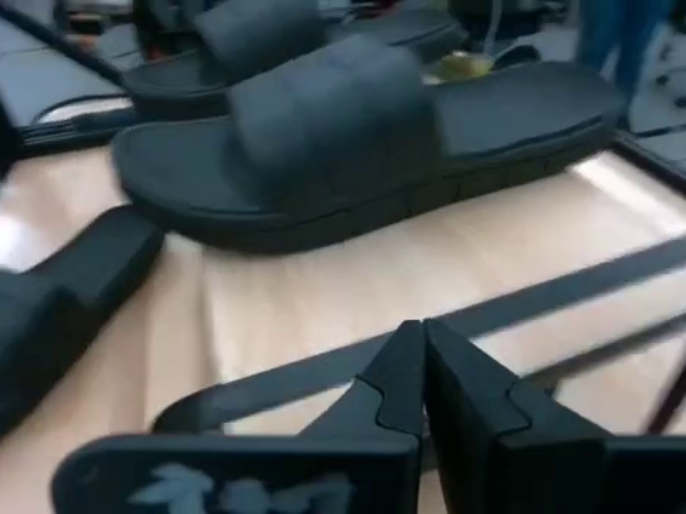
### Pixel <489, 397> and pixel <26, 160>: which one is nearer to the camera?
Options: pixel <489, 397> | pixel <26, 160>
pixel <489, 397>

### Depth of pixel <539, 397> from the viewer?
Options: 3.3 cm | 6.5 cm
6.5 cm

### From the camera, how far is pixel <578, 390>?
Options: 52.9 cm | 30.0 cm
30.0 cm

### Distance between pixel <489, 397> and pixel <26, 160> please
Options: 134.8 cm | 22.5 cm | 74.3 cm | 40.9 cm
74.3 cm

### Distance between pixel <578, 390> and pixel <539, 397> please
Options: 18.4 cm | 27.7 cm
27.7 cm

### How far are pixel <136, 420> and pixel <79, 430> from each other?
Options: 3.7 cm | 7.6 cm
3.7 cm

